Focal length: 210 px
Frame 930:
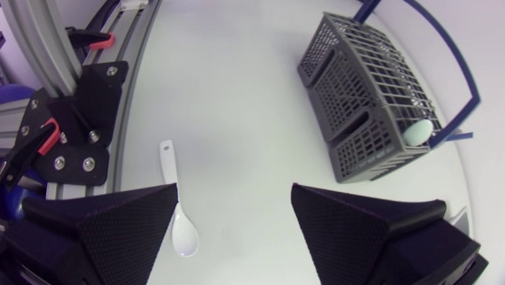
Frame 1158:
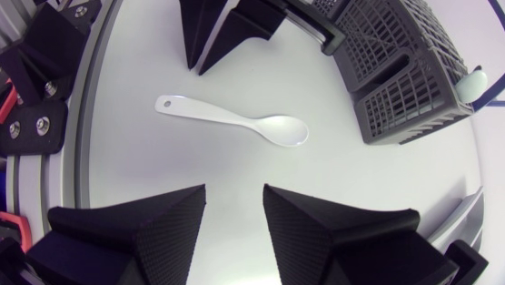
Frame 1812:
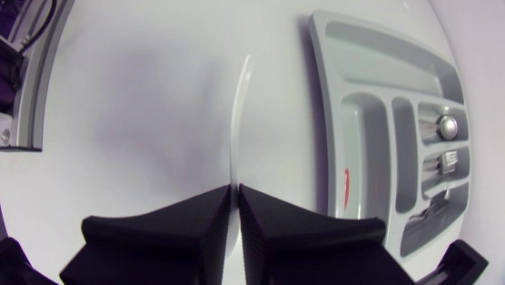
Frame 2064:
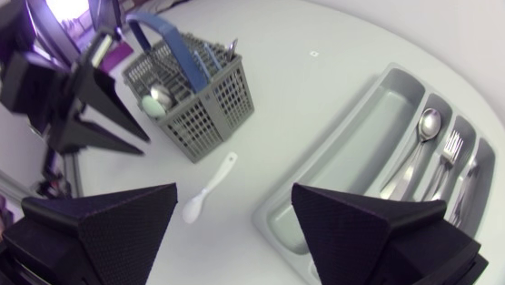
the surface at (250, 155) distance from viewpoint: 322 millimetres
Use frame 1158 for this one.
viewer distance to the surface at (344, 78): 218 millimetres
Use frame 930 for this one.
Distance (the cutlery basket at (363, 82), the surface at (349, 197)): 183 millimetres
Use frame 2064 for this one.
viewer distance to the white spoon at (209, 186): 307 millimetres
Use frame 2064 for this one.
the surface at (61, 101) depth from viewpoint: 120 millimetres
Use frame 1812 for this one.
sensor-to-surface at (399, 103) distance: 189 millimetres
